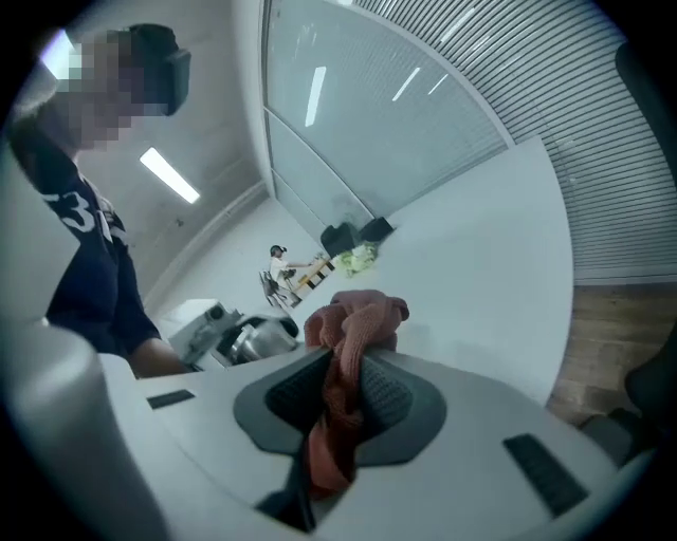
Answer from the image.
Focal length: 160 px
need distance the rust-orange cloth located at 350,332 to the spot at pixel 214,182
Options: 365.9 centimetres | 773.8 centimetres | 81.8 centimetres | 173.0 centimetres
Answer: 365.9 centimetres
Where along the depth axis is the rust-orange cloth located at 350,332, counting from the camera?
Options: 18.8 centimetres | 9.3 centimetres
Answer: 9.3 centimetres
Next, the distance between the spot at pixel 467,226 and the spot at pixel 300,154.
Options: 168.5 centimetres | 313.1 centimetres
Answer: 168.5 centimetres
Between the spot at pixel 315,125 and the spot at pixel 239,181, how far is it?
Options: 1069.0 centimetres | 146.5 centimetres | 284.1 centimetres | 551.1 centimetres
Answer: 284.1 centimetres
